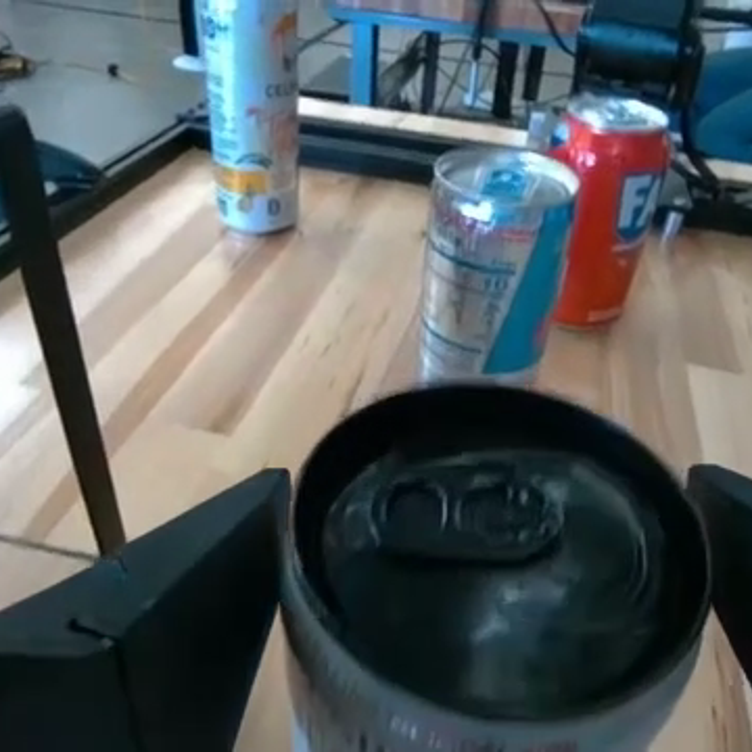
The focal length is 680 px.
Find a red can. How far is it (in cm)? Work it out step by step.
Pixel: (617, 149)
Edge pixels: (612, 97), (612, 318)
Size in the image = 318 - 97 = 221 px
Real size: about 12.3 cm
Depth = focal length * real size / size in the image = 680 * 12.3 / 221 = 37.8 cm
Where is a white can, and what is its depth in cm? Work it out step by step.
Pixel: (264, 72)
Edge pixels: (209, 116), (297, 116)
Size in the image = 297 - 209 = 88 px
Real size: about 5.5 cm
Depth = focal length * real size / size in the image = 680 * 5.5 / 88 = 42.5 cm
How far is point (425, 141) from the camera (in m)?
0.61
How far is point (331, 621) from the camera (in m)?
0.08
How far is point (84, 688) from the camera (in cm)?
5.4
